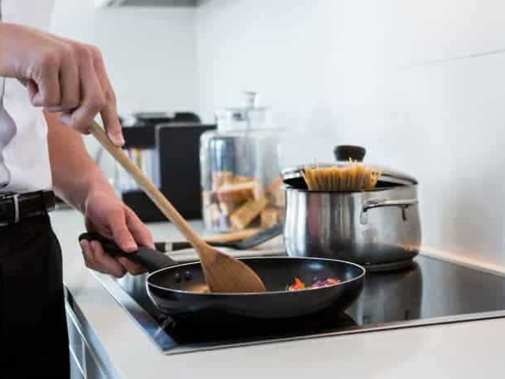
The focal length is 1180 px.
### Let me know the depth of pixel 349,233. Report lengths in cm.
Approx. 165 cm

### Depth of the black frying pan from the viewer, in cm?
Approx. 132 cm

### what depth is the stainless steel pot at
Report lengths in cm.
Approx. 165 cm

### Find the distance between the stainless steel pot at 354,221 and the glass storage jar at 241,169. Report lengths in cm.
Approx. 68 cm

